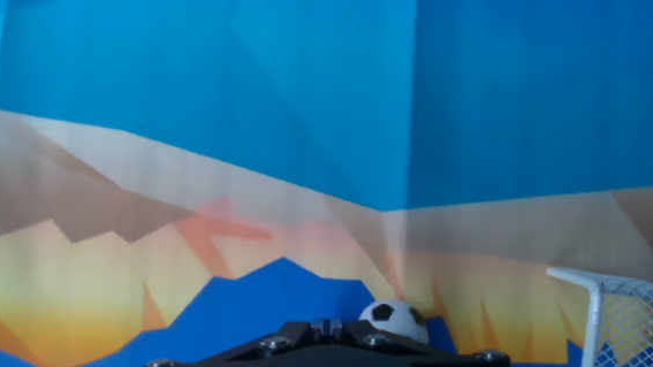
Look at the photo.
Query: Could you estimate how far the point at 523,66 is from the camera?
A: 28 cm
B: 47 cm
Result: A
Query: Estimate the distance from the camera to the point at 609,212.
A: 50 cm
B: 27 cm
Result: B
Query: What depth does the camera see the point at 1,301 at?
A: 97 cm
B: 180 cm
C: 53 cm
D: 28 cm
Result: D
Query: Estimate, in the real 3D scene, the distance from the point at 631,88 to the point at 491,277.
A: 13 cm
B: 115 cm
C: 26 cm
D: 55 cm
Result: A
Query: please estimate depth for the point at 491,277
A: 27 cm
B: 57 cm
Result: A
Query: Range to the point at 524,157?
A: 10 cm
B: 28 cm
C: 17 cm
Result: B
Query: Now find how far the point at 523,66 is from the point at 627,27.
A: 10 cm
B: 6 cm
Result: B
